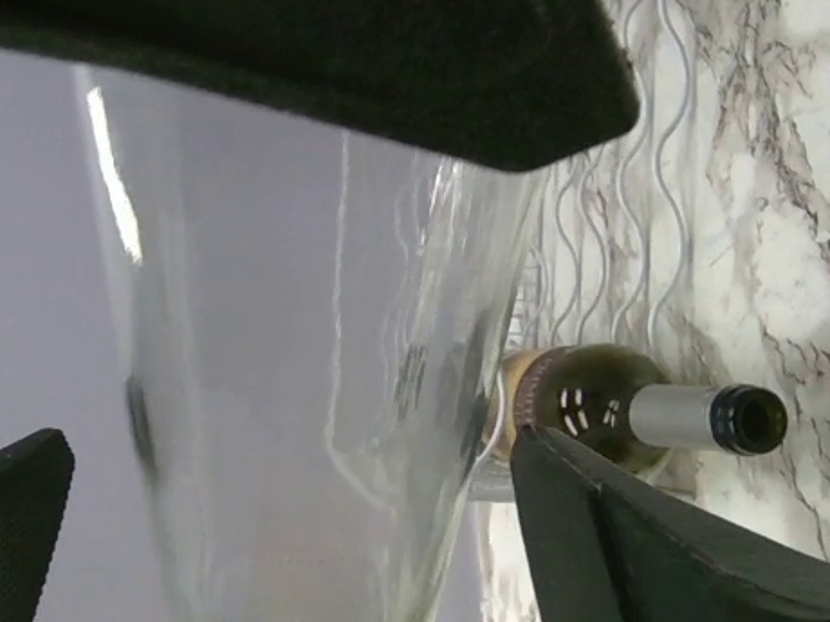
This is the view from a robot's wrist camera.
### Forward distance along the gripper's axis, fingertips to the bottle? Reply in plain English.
About 15.6cm along the axis.

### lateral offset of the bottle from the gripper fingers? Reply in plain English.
Looks like 14.4cm to the right.

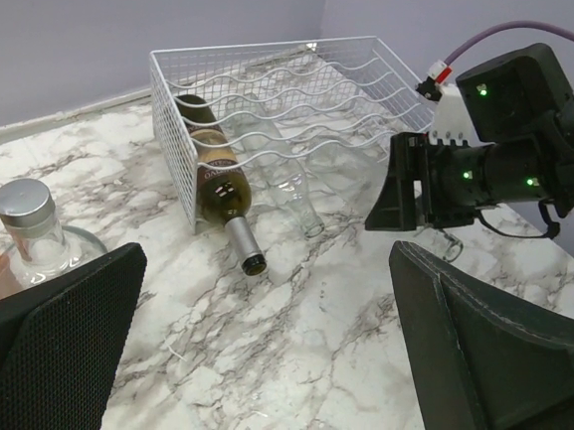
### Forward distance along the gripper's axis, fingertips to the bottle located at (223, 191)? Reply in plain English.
About 27.1cm along the axis.

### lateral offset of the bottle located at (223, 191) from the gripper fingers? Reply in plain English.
Looks like 7.0cm to the left.

